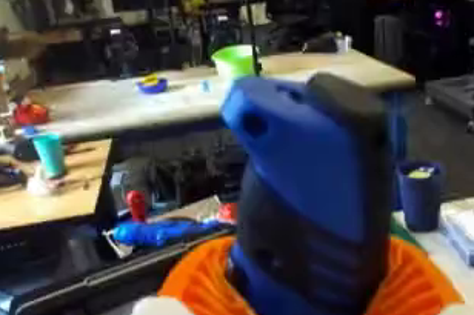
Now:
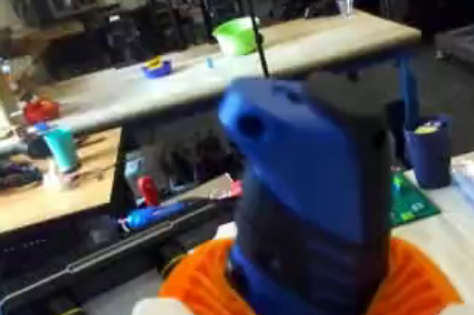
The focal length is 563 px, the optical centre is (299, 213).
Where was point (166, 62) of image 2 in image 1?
[163, 79]
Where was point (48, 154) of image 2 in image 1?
[35, 158]
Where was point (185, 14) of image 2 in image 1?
[183, 35]
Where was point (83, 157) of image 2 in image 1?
[70, 165]
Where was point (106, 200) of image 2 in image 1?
[91, 210]
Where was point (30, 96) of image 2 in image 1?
[21, 98]
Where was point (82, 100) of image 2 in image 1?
[73, 108]
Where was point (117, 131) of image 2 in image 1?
[107, 142]
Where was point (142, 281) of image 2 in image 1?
hidden
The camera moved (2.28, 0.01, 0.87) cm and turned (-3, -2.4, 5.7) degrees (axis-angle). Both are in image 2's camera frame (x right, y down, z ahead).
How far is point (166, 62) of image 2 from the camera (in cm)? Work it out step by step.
In image 1: (163, 79)
Lens distortion: small
Without the rotation = (163, 79) rotated by (3, 2.4, -5.7) degrees = (172, 62)
Disparity in x = 172 - 166 = 6 px, too small to triangulate
Depth ~ 245.6 cm
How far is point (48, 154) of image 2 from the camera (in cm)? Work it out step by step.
In image 1: (35, 158)
Lens distortion: small
Without the rotation = (35, 158) rotated by (3, 2.4, -5.7) degrees = (56, 154)
Disparity in x = 56 - 48 = 8 px, too small to triangulate
Depth ~ 187.9 cm
